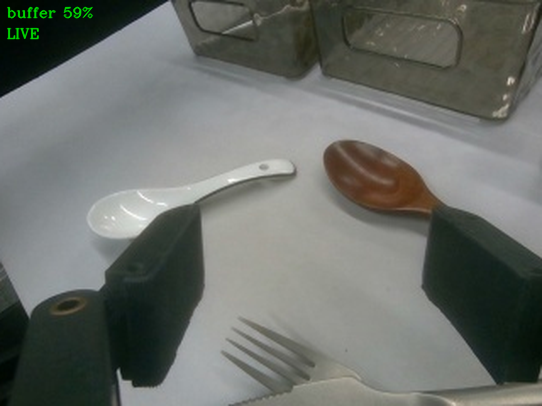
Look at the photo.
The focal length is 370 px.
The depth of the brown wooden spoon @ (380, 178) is 20.2 centimetres.
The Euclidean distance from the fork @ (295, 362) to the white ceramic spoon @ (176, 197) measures 13.0 centimetres.
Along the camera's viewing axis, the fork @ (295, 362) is 16.7 centimetres out.
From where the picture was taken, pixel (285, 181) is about 24.2 centimetres away.
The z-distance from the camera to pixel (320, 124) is 27.1 centimetres.
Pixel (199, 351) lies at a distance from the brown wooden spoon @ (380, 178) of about 13.1 centimetres.
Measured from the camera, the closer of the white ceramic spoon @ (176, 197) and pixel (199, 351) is pixel (199, 351).
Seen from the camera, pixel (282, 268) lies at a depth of 20.1 centimetres.
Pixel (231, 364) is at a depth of 17.4 centimetres.
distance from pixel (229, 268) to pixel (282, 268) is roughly 3.1 centimetres
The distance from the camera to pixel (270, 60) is 31.8 centimetres.
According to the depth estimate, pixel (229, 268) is 21.0 centimetres from the camera.
